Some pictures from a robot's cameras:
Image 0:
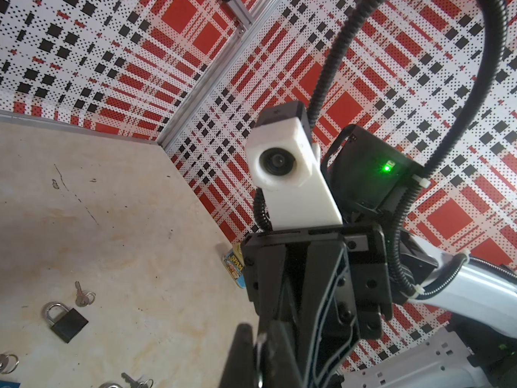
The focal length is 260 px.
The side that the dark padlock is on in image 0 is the left.
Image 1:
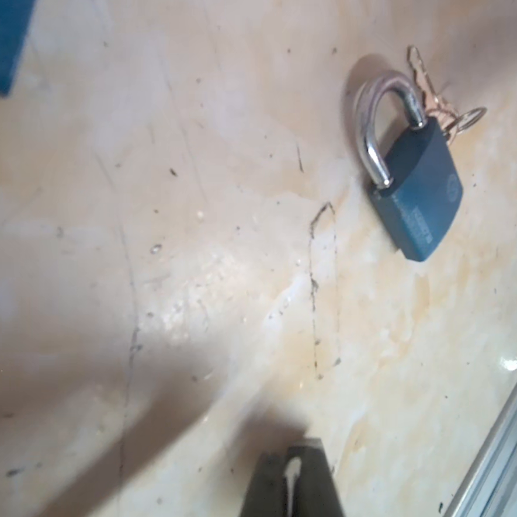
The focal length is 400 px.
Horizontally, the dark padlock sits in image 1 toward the right.
